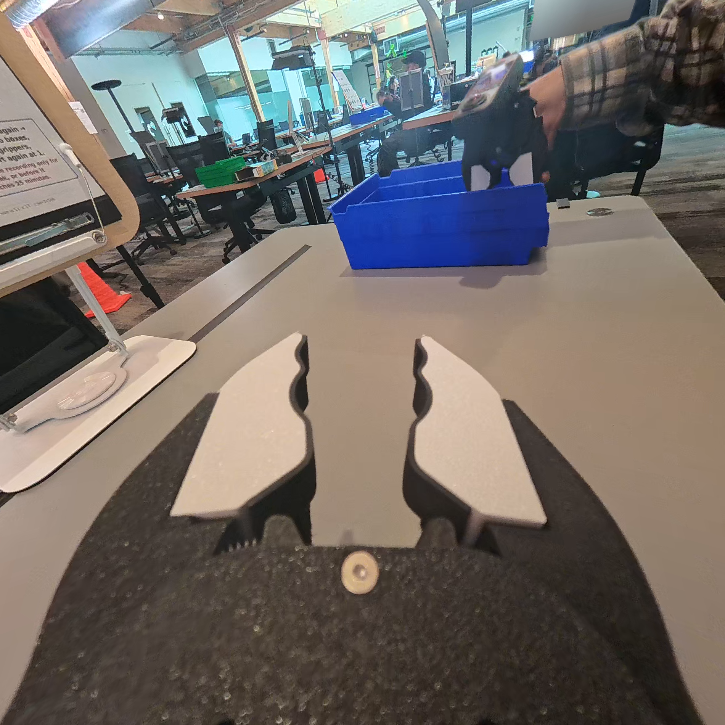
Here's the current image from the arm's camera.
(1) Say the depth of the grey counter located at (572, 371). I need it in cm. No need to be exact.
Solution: 26
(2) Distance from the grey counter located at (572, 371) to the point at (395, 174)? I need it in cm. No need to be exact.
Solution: 49
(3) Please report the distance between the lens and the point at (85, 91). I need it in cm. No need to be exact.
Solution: 497
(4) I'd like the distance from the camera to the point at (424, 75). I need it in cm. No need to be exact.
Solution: 311
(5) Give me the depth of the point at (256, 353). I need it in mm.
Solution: 381
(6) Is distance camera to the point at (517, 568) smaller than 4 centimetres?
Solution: No
